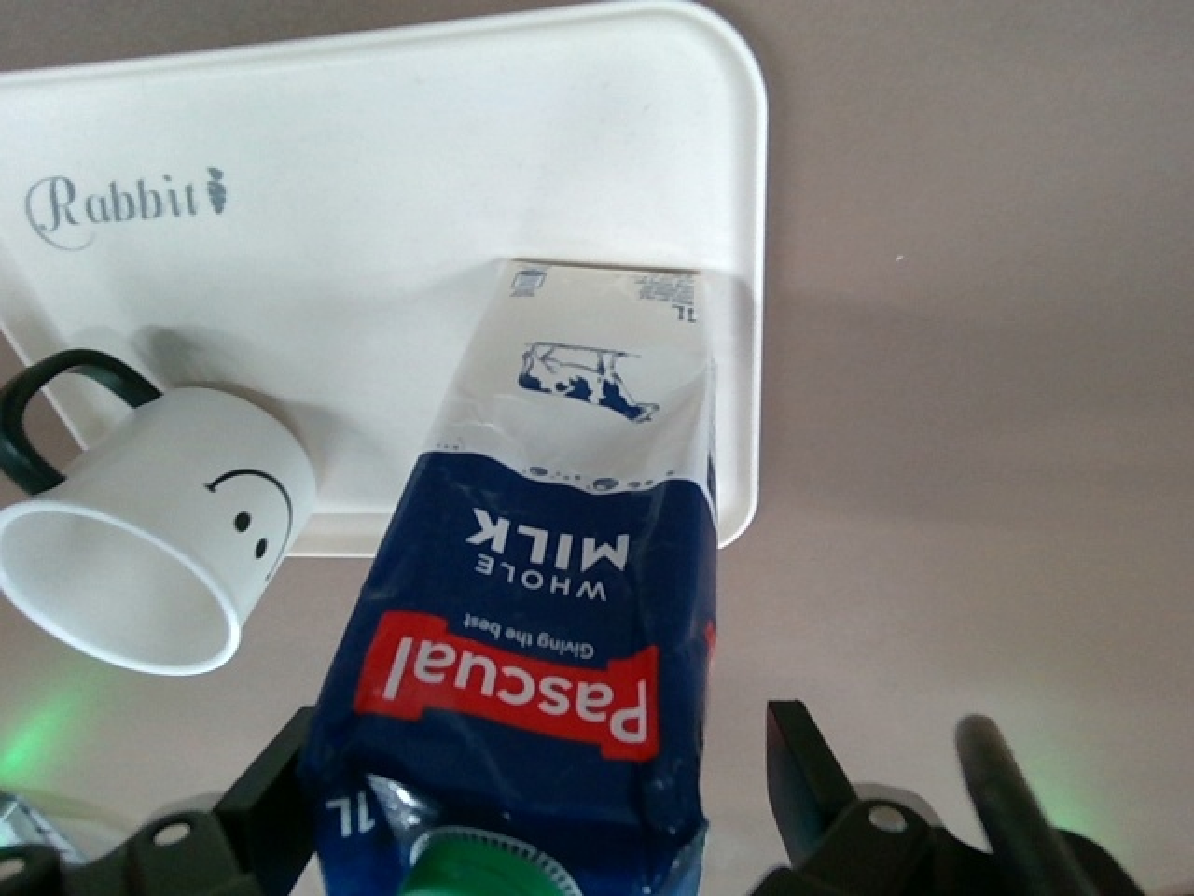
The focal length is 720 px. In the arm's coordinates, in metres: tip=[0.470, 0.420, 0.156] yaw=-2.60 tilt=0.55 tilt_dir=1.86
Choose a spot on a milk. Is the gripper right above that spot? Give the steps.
Milk: at (541, 633)
Spot straight below the gripper: (627, 365)
Gap right in the image ≈ 0.000 m
Gap up in the image ≈ 0.037 m (as if seen from straight overhead; perspective puts the point's pixel below the landing spot)
Image right, in the arm's axes = (cos(yaw), sin(yaw)) = (cos(-2.60), sin(-2.60)) = (-0.857, -0.516)
Image up, in the arm's axes = (-sin(yaw), cos(yaw)) = (0.516, -0.857)
Move = gap right × image right + gap up × image up = 0.000 × (-0.857, -0.516) + 0.037 × (0.516, -0.857) = (0.019, -0.032) m
Target = tip + move = (0.470, 0.420) + (0.019, -0.032) = (0.489, 0.388) m
Length of the move = √(0.019² + (-0.032)²) = 0.037 m
Lined up (within 0.02 m)? 0.037 ≥ 0.02, so no
